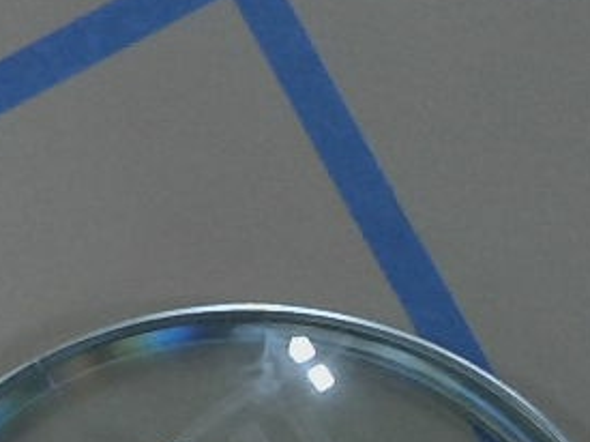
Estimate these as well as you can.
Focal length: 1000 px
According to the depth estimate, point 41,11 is 8 inches from the camera.
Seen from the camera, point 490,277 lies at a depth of 8 inches.
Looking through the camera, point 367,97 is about 8 inches away.
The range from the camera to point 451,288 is 8 inches.
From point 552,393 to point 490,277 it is 1 inch.
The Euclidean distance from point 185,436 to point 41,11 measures 4 inches.
